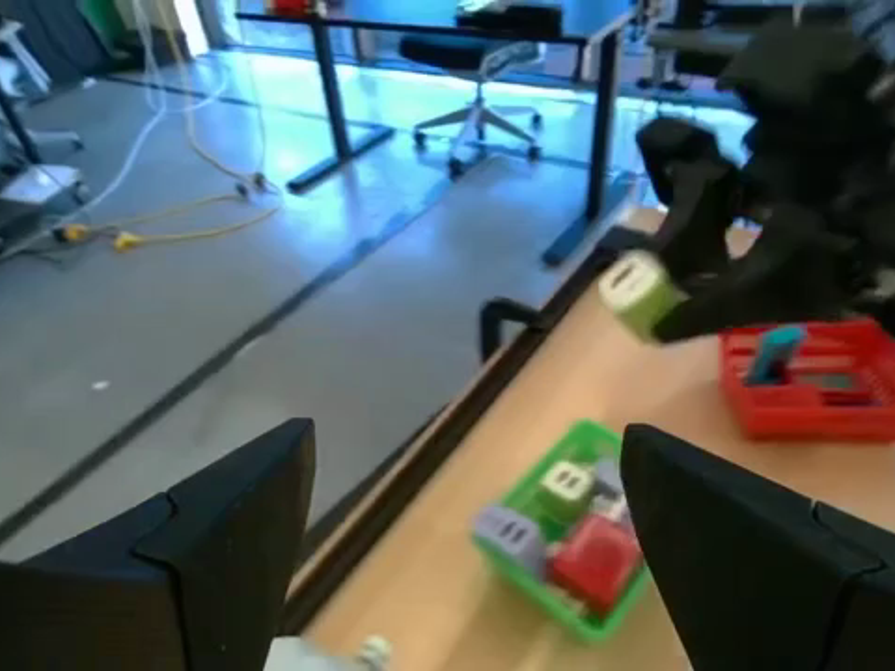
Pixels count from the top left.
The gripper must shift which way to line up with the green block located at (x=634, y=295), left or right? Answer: Right for the green block located at (x=634, y=295).
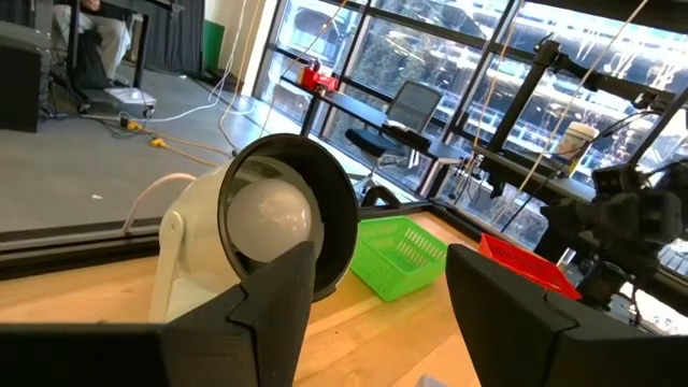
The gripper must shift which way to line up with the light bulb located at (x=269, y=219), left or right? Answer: Left for the light bulb located at (x=269, y=219).
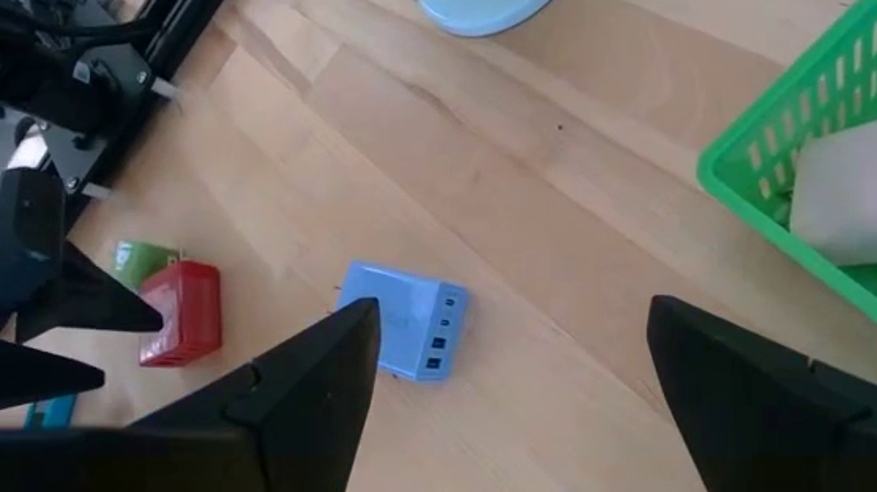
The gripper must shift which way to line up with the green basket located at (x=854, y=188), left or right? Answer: Right for the green basket located at (x=854, y=188).
